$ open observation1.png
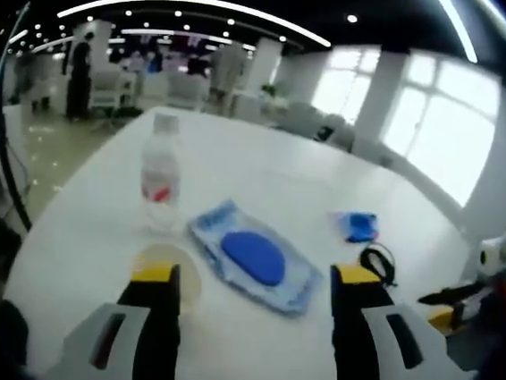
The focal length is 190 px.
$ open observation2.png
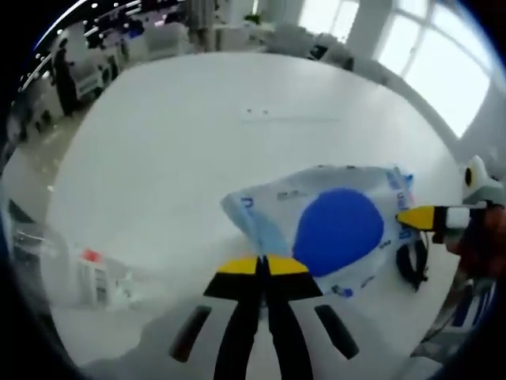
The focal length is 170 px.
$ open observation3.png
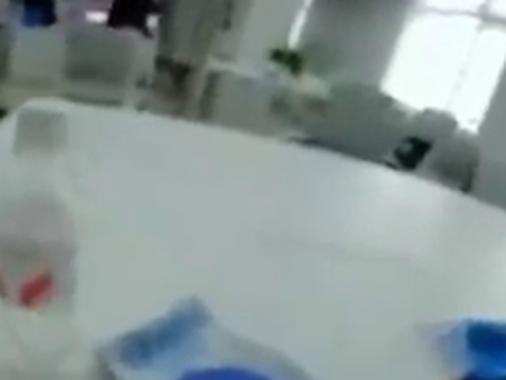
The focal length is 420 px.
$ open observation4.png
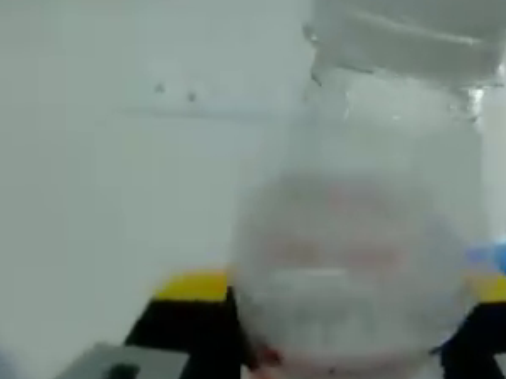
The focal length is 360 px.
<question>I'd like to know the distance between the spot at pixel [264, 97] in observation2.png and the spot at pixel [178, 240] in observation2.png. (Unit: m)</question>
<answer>0.345 m</answer>
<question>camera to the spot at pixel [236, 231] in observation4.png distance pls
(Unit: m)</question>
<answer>0.225 m</answer>
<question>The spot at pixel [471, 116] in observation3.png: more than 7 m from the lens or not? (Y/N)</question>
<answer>N</answer>
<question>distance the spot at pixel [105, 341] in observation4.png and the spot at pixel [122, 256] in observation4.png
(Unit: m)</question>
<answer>0.053 m</answer>
